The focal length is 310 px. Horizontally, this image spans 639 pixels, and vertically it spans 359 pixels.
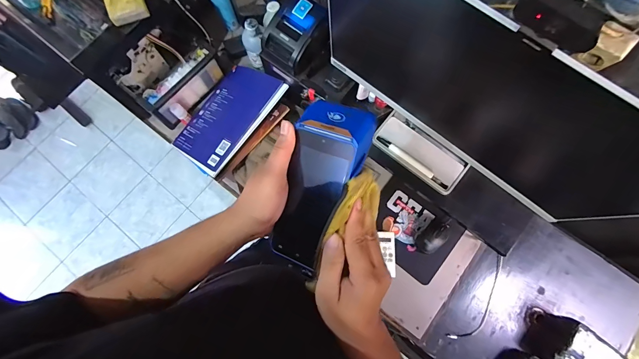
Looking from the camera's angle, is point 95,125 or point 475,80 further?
point 95,125

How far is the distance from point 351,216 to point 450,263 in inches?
22.82

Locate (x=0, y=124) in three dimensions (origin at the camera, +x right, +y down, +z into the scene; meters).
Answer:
(-1.861, -0.320, 1.782)

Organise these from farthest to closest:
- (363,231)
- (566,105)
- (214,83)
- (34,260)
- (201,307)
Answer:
1. (34,260)
2. (214,83)
3. (566,105)
4. (201,307)
5. (363,231)

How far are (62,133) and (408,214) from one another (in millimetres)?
2065

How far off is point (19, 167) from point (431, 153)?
2238 millimetres

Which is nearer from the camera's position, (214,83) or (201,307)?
(201,307)

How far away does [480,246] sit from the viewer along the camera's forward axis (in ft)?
2.615

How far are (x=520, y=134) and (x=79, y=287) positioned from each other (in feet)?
3.099

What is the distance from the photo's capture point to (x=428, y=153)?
2.326 feet

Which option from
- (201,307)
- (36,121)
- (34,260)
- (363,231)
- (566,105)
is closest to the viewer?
(363,231)

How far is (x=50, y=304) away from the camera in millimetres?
330

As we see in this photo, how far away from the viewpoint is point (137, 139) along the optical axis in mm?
1764

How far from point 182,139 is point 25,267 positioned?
4.818 feet

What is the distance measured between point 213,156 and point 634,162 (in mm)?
934

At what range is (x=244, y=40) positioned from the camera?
2.667 feet

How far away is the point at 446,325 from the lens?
2.732 ft

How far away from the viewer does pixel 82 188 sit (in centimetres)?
170.0

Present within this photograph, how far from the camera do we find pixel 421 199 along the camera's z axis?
81.7cm

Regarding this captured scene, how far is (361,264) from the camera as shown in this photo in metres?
0.325

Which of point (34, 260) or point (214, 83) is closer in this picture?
point (214, 83)

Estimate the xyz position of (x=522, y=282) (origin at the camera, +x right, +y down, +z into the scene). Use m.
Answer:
(0.566, 0.288, 0.850)

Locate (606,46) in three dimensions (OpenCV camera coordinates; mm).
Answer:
(456, -211, 485)
